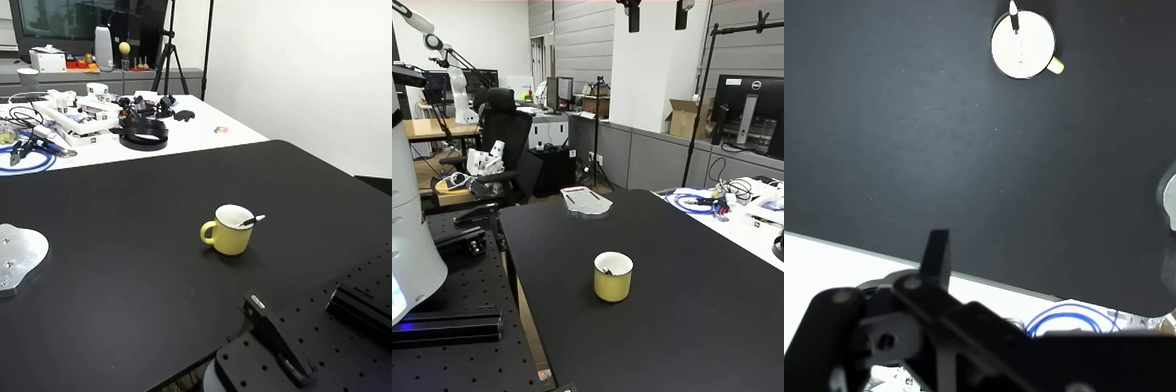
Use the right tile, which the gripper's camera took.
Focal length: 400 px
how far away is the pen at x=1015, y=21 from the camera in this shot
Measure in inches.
Around 21.9in

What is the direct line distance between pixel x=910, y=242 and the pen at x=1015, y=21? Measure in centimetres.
Around 49.2cm

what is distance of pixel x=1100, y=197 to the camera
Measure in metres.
Around 0.808m

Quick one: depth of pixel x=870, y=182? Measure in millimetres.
Around 778mm

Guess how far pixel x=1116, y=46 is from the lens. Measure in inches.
Around 26.3in

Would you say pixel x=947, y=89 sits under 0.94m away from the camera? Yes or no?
Yes

